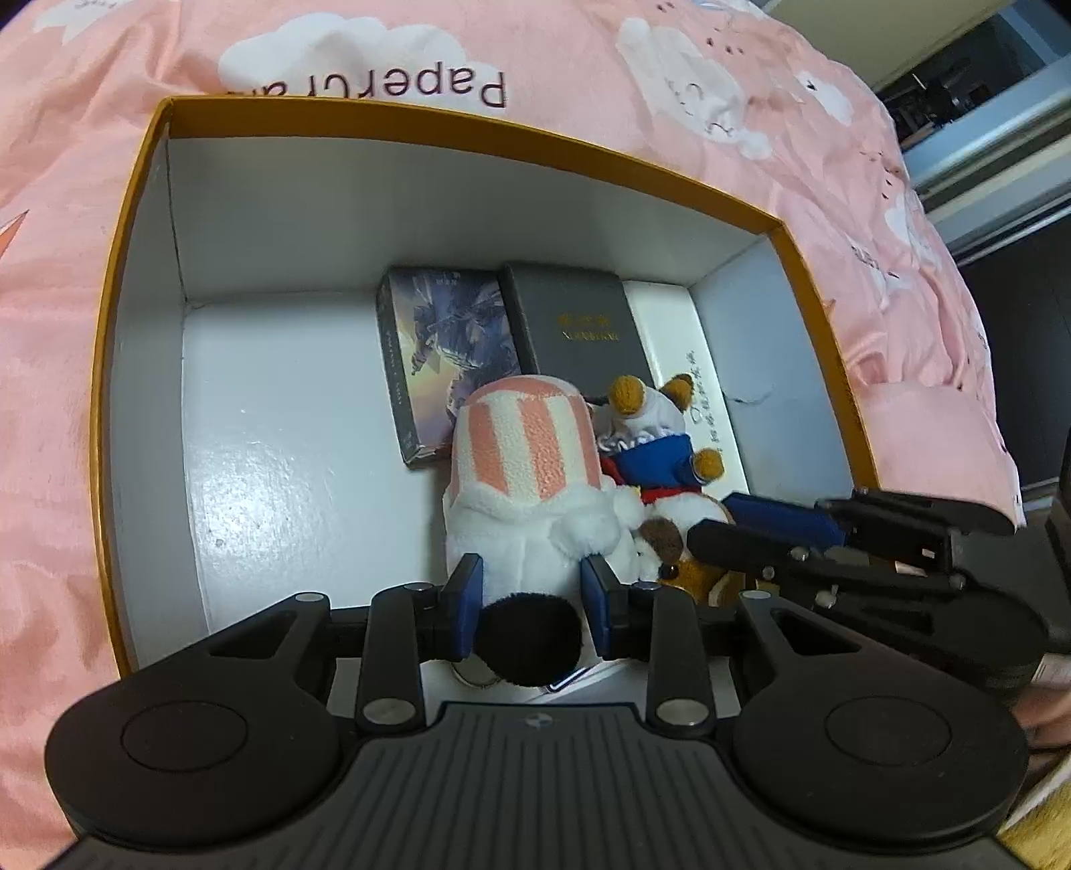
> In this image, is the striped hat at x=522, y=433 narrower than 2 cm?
no
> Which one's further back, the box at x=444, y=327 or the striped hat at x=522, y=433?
The more distant is the box.
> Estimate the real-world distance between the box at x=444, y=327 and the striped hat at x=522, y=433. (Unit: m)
Looks like 0.085 m.
